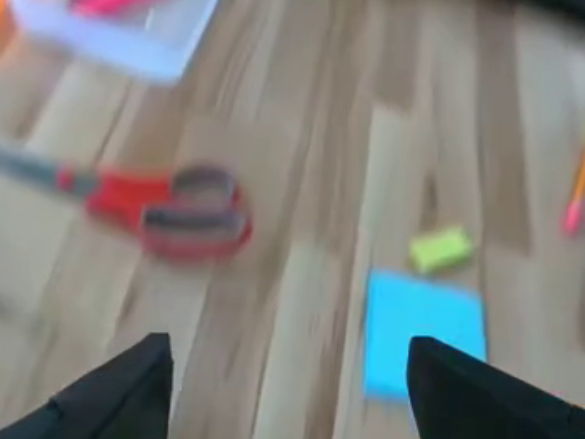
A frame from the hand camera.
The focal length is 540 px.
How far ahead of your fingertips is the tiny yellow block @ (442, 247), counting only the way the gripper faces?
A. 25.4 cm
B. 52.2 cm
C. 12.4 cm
A.

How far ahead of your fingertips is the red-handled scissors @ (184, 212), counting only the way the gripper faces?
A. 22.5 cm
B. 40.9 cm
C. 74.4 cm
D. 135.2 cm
A.

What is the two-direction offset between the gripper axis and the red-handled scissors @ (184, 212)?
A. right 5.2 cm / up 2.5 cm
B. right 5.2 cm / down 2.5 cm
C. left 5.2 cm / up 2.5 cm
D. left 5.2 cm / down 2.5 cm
D.

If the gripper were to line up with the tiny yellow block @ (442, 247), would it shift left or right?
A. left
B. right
B.

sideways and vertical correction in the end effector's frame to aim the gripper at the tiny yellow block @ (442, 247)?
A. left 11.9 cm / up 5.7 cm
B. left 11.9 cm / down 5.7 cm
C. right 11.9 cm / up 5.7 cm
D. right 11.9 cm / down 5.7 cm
D.

